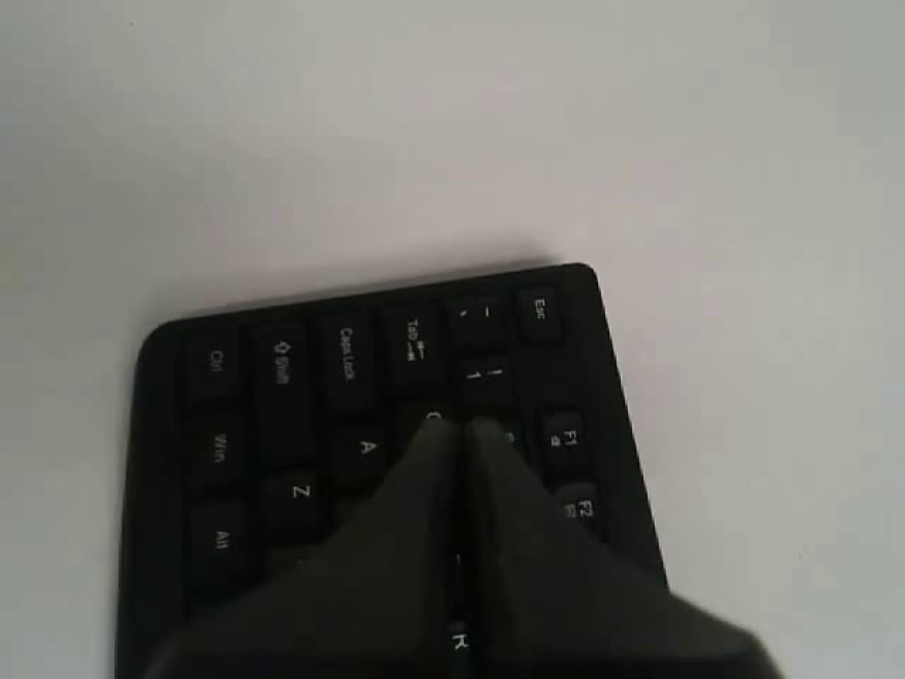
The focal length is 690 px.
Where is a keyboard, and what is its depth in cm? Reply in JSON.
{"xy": [275, 413], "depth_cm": 19.5}
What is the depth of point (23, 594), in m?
0.19
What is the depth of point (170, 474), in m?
0.19
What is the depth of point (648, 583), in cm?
6.7
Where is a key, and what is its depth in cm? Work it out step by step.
Pixel: (347, 335)
Opposite edges: (345, 314), (350, 409)
Apparent size = sqrt((350 - 345)**2 + (409 - 314)**2) = 95 px
Actual size ~ 2.8 cm
Depth = focal length * actual size / apparent size = 690 * 2.8 / 95 = 20.3 cm
